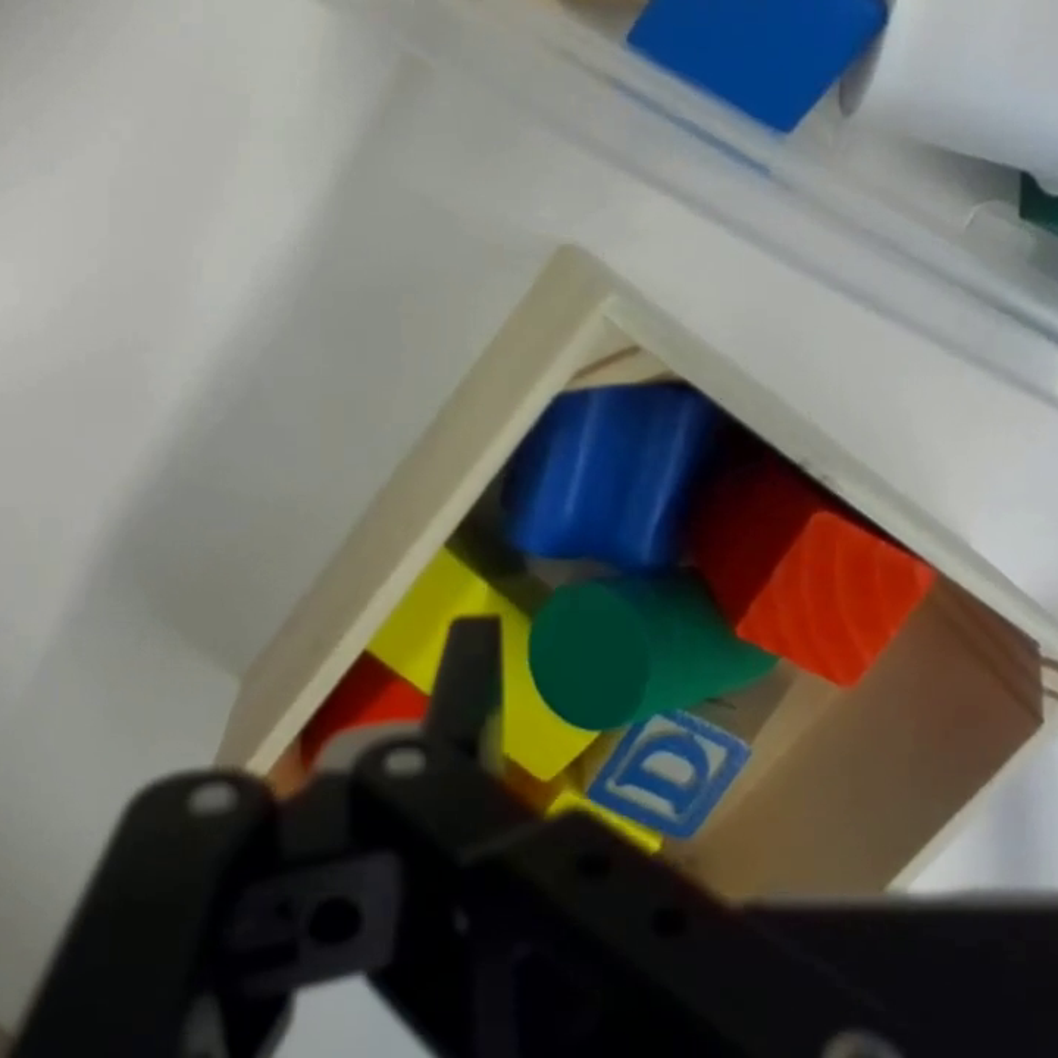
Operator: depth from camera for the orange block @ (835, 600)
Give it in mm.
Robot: In camera coordinates, the orange block @ (835, 600) has a depth of 188 mm.
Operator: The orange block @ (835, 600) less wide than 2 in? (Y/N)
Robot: Y
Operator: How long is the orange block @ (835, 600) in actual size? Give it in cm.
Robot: The object referred to as the orange block @ (835, 600) is roughly 4.5 cm long.
